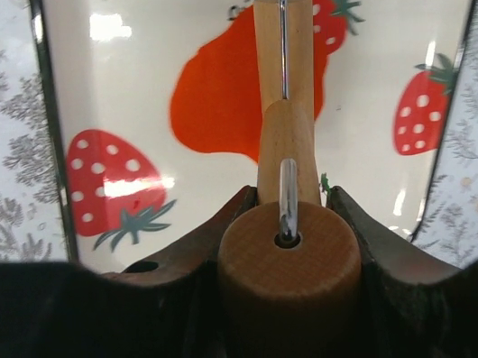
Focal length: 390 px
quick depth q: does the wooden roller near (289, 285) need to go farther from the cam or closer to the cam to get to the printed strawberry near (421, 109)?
farther
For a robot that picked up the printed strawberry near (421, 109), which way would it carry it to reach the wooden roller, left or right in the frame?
left
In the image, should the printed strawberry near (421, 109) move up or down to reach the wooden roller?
down
